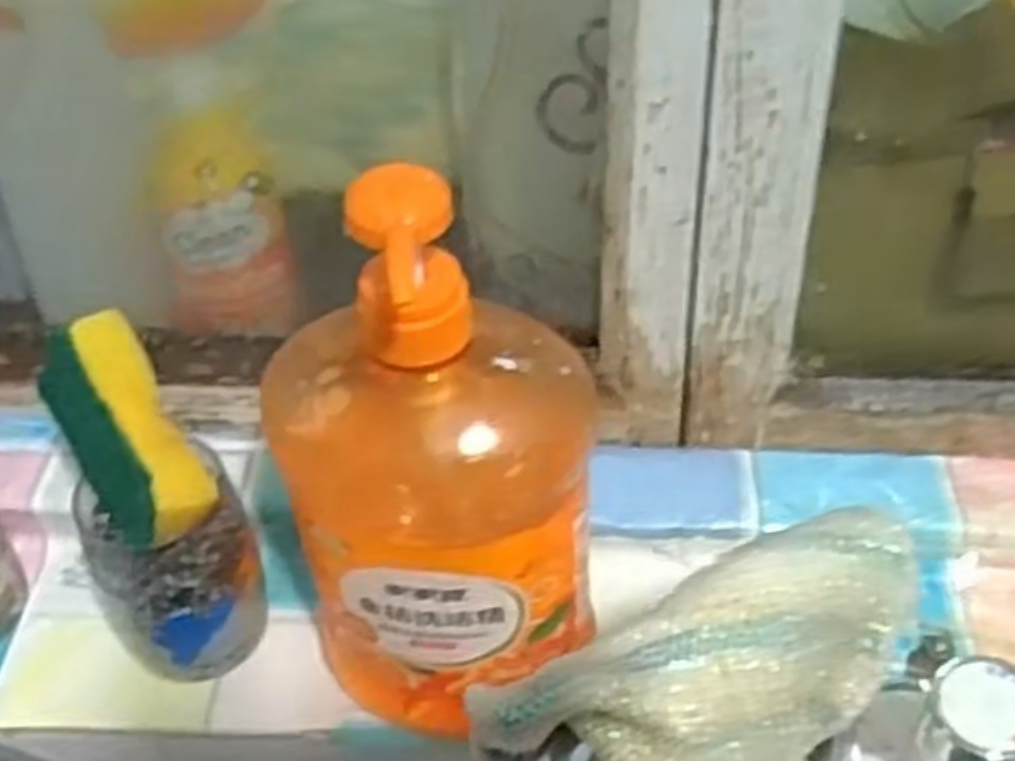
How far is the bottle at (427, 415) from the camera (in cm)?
46.7
